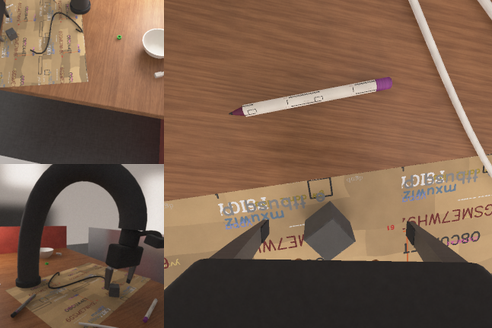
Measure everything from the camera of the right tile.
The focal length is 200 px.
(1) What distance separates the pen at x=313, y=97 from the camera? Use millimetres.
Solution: That's 158 mm.
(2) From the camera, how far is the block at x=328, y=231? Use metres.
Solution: I'd say 0.166 m.
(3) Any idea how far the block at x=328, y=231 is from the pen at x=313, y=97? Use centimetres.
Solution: The distance is about 11.0 cm.
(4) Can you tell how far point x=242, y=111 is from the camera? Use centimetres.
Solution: Around 15.8 cm.
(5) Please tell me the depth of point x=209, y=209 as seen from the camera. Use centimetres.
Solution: Approximately 18.8 cm.
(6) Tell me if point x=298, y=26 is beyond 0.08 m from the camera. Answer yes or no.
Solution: Yes.
